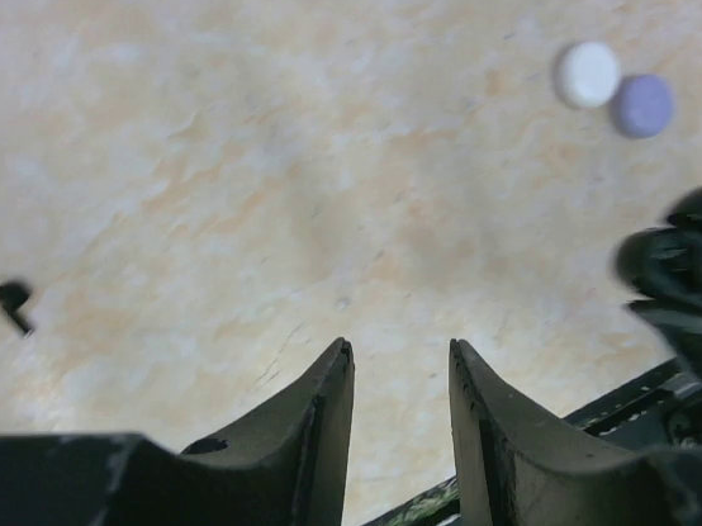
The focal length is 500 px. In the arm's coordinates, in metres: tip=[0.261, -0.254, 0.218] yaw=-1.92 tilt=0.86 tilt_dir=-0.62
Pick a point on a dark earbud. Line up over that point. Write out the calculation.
Dark earbud: pixel (13, 303)
Going straight down, the gripper lands at: (317, 302)
Gap right in the picture ≈ -0.180 m
Gap up in the picture ≈ 0.005 m
Picture right, in the arm's axes = (cos(yaw), sin(yaw)) = (cos(-1.92), sin(-1.92)) = (-0.342, -0.940)
Picture up, in the arm's axes = (-sin(yaw), cos(yaw)) = (0.940, -0.342)
Move = gap right · picture right + gap up · picture up = -0.180 · (-0.342, -0.940) + 0.005 · (0.940, -0.342) = (0.066, 0.167) m
Goal = tip + move = (0.261, -0.254) + (0.066, 0.167) = (0.327, -0.087) m
Length of the move = √(0.066² + 0.167²) = 0.180 m
Lined up to begin with (within 0.02 m)? 0.180 ≥ 0.02, so no
